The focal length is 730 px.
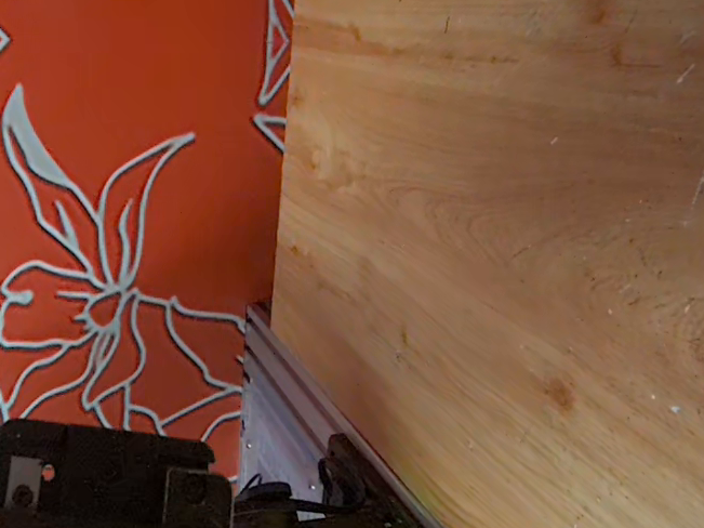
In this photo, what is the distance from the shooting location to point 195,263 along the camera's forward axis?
70.9 cm

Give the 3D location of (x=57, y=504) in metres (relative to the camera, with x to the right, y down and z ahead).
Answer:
(-0.077, 0.059, 0.177)

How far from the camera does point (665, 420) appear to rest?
1.089 feet

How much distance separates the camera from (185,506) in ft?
0.617

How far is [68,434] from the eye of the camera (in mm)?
180

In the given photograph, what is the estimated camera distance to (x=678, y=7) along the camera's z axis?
12.53 inches

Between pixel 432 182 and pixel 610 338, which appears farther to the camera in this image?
pixel 432 182

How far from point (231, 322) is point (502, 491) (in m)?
0.386

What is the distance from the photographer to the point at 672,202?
325 millimetres

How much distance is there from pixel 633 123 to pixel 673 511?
0.476 feet

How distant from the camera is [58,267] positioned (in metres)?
0.648

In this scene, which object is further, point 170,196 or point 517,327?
point 170,196

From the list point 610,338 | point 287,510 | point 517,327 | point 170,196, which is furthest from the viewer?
point 170,196

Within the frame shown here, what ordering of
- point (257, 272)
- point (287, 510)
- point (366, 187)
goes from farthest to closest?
point (257, 272)
point (366, 187)
point (287, 510)

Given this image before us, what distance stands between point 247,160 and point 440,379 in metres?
0.324

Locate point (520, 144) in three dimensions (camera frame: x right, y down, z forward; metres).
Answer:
(0.077, -0.055, 0.398)

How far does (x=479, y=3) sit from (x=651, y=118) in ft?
0.418

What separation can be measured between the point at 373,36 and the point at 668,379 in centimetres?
28.6

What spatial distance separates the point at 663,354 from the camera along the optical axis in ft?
1.084

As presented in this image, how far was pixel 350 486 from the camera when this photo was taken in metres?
0.543

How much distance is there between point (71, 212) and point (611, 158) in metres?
0.467

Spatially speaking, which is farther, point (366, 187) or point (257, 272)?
point (257, 272)

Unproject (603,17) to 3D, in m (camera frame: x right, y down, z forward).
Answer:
(0.100, -0.097, 0.350)
